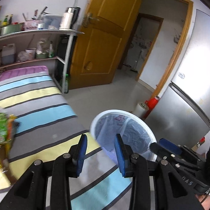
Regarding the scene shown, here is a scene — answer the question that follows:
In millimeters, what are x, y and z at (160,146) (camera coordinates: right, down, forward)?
(94, 68, 138)

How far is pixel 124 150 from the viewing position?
8.5 centimetres

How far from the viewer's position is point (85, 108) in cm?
103.3

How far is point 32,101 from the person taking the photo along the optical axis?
0.222 metres

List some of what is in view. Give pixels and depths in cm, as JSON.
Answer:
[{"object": "striped cloth", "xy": [40, 103], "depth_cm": 22.8}, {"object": "white bin", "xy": [143, 127], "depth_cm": 36.5}]

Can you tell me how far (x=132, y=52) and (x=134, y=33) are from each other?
0.741m

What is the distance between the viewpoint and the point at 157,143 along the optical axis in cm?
14.5

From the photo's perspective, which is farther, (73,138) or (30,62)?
(30,62)

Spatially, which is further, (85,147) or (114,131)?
(114,131)

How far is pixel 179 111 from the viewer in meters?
0.556

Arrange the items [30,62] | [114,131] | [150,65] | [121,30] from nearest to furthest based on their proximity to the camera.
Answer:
[114,131], [30,62], [121,30], [150,65]

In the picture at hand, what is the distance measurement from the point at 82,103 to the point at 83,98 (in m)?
0.098

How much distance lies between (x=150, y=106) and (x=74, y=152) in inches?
44.68

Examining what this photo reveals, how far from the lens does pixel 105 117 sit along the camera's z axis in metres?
0.351

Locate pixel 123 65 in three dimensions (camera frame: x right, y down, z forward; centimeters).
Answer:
(58.7, -122.8, 292.1)

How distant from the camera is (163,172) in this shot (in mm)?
52

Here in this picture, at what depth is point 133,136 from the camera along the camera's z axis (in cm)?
40.7

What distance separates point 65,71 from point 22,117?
32.98 inches
